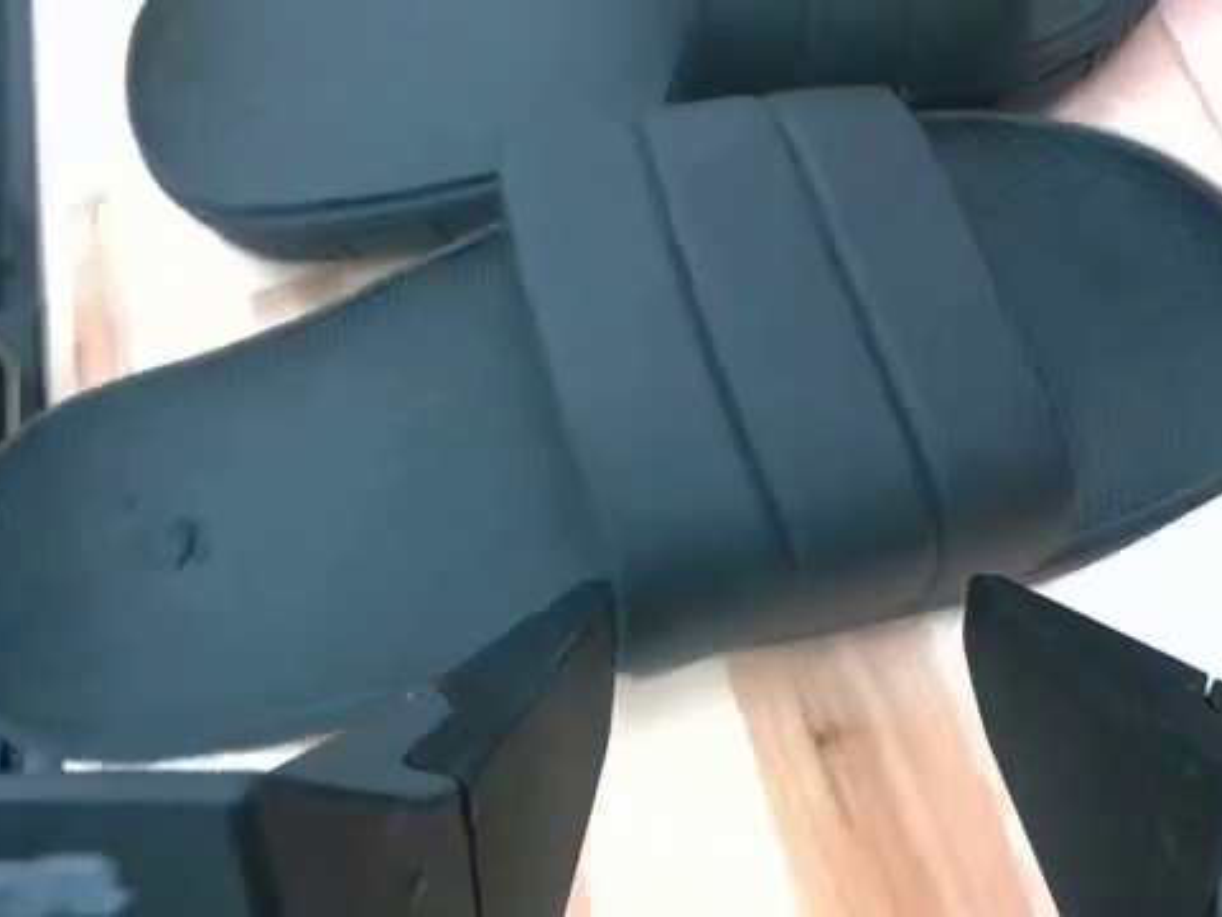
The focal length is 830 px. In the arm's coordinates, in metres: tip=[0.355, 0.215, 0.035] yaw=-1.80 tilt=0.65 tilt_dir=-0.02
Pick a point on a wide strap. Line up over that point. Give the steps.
Wide strap: at (810, 431)
Going straight down, the gripper lands at: (789, 602)
Offset right in the image ~ 0.004 m
Offset up in the image ~ 0.022 m
Image right, in the arm's axes = (cos(yaw), sin(yaw)) = (cos(-1.80), sin(-1.80)) = (-0.227, -0.974)
Image up, in the arm's axes = (-sin(yaw), cos(yaw)) = (0.974, -0.227)
Move = offset right * image right + offset up * image up = 0.004 * (-0.227, -0.974) + 0.022 * (0.974, -0.227) = (0.021, -0.009) m
Goal = tip + move = (0.355, 0.215) + (0.021, -0.009) = (0.376, 0.206) m
Distance to move = sqrt(0.021**2 + (-0.009)**2) = 0.023 m
Lined up to begin with (within 0.02 m)? 0.023 >= 0.02, so no
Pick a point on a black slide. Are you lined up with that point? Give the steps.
Black slide: at (851, 352)
Going straight down, the gripper lands at: (789, 602)
Offset right in the image ~ 0.010 m
Offset up in the image ~ 0.033 m
Image right, in the arm's axes = (cos(yaw), sin(yaw)) = (cos(-1.80), sin(-1.80)) = (-0.227, -0.974)
Image up, in the arm's axes = (-sin(yaw), cos(yaw)) = (0.974, -0.227)
Move = offset right * image right + offset up * image up = 0.010 * (-0.227, -0.974) + 0.033 * (0.974, -0.227) = (0.030, -0.017) m
Goal = tip + move = (0.355, 0.215) + (0.030, -0.017) = (0.385, 0.198) m
Distance to move = sqrt(0.030**2 + (-0.017)**2) = 0.034 m
Lined up (within 0.02 m)? 0.034 >= 0.02, so no
